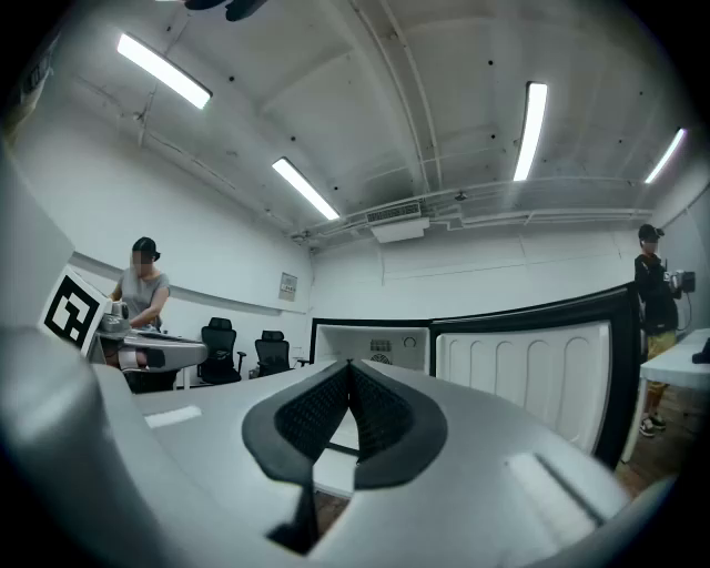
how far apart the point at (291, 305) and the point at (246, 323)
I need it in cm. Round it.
102 centimetres
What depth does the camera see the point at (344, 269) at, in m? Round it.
About 3.64 metres from the camera.
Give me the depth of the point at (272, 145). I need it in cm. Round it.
Maybe 177 centimetres.
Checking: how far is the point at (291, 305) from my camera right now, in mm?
Roughly 3383 millimetres from the viewpoint.
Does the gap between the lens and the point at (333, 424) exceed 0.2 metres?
No
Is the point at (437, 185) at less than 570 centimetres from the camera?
Yes
